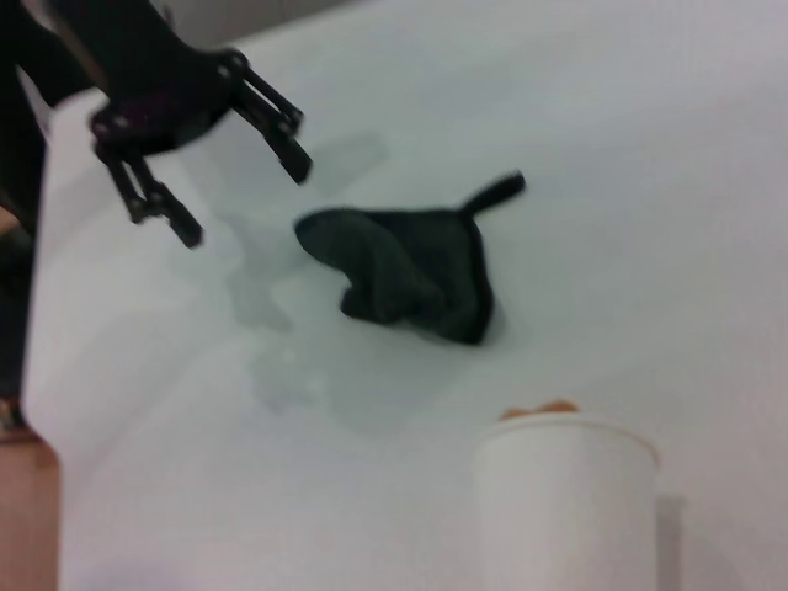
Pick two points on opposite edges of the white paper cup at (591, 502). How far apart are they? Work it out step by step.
Real size ≈ 6.2 cm
Edge pixels: (479, 502), (654, 502)
Size in pixels = 654 - 479 = 175 px
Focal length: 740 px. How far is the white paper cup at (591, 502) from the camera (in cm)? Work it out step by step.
Depth = focal length × real size / size in pixels = 740 × 6.2 / 175 = 26.2 cm
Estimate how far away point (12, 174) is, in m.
1.362
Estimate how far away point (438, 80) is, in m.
0.580
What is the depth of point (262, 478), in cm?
36.3
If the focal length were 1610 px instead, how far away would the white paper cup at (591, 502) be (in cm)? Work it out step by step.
Depth = focal length × real size / size in pixels = 1610 × 6.2 / 175 = 57.0 cm
